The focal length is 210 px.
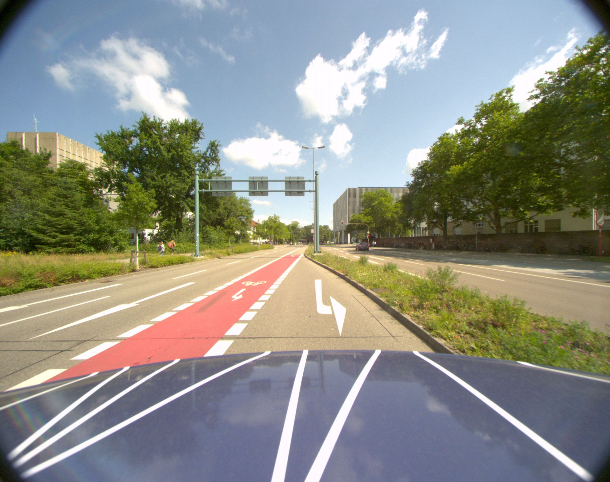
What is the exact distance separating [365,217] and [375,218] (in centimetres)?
403

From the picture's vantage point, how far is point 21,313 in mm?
5638

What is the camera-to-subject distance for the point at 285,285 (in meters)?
8.16

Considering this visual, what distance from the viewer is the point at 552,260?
616 inches

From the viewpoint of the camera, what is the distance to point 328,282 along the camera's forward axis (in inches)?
323

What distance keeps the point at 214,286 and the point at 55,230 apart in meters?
19.3

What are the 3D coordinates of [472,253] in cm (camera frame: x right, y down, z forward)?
(1865, 115, 2396)

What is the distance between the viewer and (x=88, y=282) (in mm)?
9285

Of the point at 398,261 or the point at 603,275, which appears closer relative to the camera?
the point at 603,275

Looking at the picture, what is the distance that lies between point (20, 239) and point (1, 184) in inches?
184

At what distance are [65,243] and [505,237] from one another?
4354 cm

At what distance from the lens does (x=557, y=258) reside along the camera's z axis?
16.8 m

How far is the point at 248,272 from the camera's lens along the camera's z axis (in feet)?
39.2

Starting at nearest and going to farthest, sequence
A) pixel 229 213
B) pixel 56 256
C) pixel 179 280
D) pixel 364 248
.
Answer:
pixel 179 280
pixel 56 256
pixel 364 248
pixel 229 213

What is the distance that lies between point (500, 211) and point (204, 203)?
130 ft

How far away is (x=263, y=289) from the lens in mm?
7511

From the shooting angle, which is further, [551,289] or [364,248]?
[364,248]

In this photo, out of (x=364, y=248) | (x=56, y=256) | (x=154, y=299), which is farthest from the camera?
(x=364, y=248)

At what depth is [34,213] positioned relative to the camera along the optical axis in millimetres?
19089

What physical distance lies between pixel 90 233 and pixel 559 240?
142 ft

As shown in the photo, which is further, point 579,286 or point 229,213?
point 229,213

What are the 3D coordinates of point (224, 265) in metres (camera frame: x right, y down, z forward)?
(-6.17, 1.63, 16.18)

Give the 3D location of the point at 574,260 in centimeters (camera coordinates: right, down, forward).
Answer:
(1928, 123, 1537)
